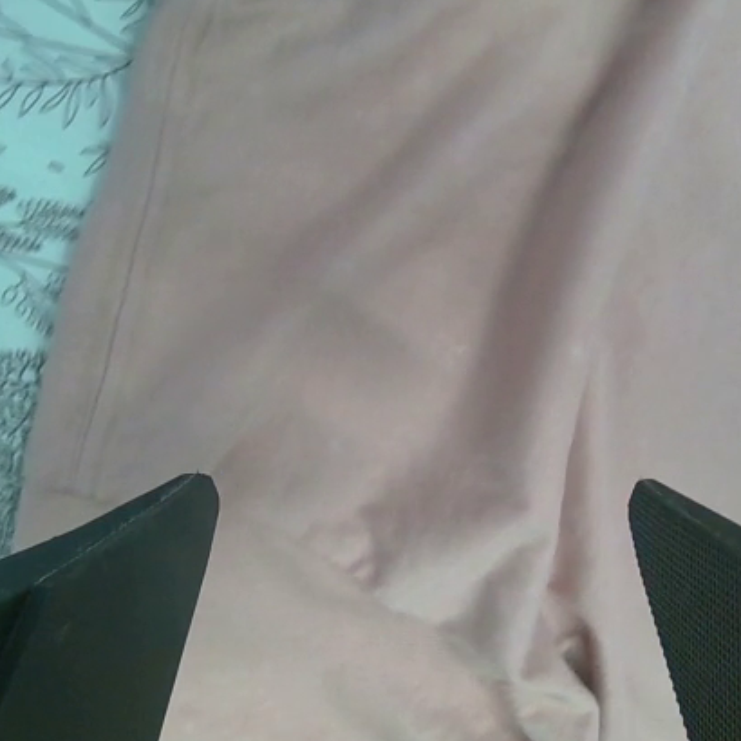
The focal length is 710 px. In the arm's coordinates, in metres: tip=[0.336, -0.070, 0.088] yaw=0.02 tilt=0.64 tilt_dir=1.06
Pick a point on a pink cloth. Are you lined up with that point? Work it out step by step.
Pink cloth: at (459, 253)
Going straight down, the gripper lands at: (334, 394)
Error right in the image: about 0.040 m
Error up in the image: about 0.040 m
Image right, in the arm's axes = (cos(yaw), sin(yaw)) = (cos(0.02), sin(0.02)) = (1.000, 0.020)
Image up, in the arm's axes = (-sin(yaw), cos(yaw)) = (-0.020, 1.000)
Move = error right * image right + error up * image up = 0.040 * (1.000, 0.020) + 0.040 * (-0.020, 1.000) = (0.039, 0.041) m
Goal = tip + move = (0.336, -0.070) + (0.039, 0.041) = (0.375, -0.029) m
Distance to move = sqrt(0.039^2 + 0.041^2) = 0.057 m
Lined up (within 0.02 m)? 0.057 >= 0.02, so no
